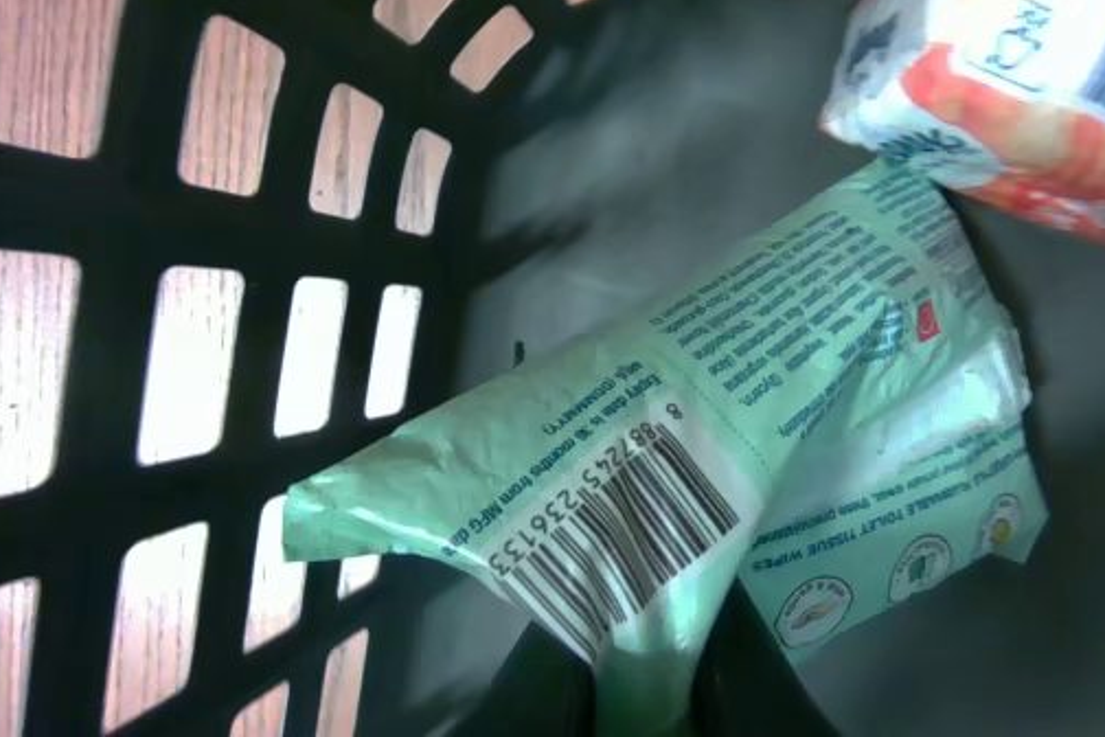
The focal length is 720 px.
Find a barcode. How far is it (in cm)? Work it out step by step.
Location: (647, 516)
Opposite edges: (535, 612), (696, 460)
Span in pixels = √((696 - 535)² + (612 - 460)²) = 221 px
True span ≈ 2.2 cm
Depth = focal length × true span / span in pixels = 720 × 2.2 / 221 = 7.2 cm
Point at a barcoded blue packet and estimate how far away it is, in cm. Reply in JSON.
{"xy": [584, 483], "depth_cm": 7.1}
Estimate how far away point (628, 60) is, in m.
0.14
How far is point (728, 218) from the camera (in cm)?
14.8
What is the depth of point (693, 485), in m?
0.07
